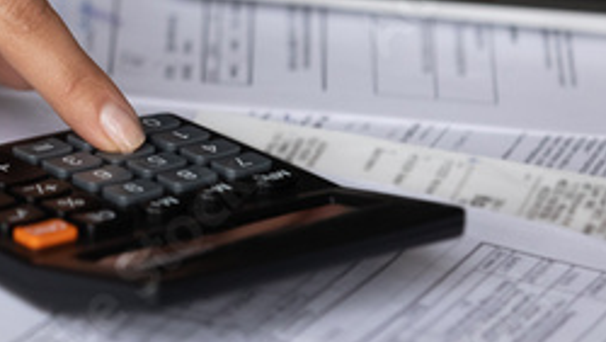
Depth estimate for the calculator display screen, please. Answer in millimeters.
=> 561 mm
Tell me the distance from the viewpoint to the black calculator. Answer in millimeters.
=> 575 mm
